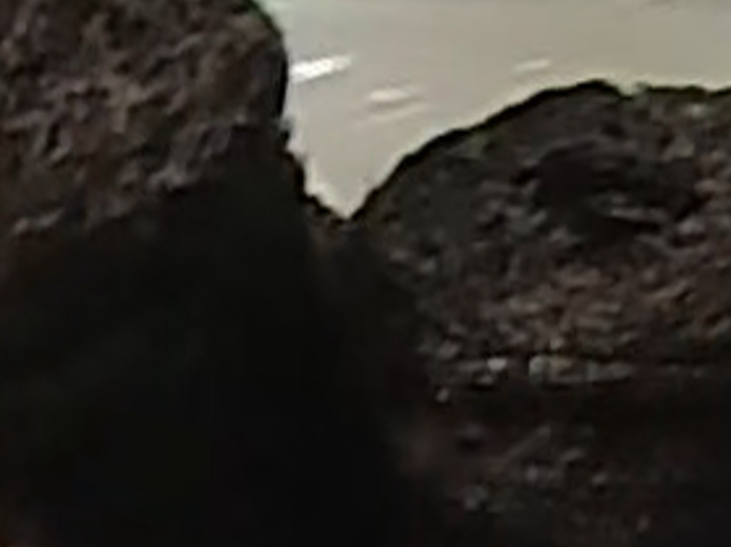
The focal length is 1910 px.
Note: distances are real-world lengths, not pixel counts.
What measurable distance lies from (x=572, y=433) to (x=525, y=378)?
26mm

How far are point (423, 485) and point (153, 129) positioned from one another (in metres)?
0.16

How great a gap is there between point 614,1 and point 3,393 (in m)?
0.74

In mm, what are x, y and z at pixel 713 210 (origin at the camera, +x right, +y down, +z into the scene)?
(130, -23, 710)

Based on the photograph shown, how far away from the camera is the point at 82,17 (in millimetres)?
702

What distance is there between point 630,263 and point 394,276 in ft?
0.28

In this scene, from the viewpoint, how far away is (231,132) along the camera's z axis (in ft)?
2.11

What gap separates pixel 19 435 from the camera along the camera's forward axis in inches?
26.32

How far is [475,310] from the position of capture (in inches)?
25.55

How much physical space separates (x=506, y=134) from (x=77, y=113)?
8.27 inches

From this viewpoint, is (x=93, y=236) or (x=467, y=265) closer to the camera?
(x=93, y=236)

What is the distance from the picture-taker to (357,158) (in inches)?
48.19

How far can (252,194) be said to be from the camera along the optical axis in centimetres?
66.9

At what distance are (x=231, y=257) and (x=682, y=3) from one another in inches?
29.41

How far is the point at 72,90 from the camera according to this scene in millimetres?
662

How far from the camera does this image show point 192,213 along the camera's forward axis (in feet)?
2.08

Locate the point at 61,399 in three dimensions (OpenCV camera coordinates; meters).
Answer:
(-0.105, 0.044, 0.661)

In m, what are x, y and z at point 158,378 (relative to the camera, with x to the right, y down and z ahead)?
(-0.072, 0.036, 0.664)

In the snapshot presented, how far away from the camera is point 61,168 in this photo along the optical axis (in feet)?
2.08

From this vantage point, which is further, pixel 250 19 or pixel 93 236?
pixel 250 19

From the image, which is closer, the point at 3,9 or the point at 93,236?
the point at 93,236
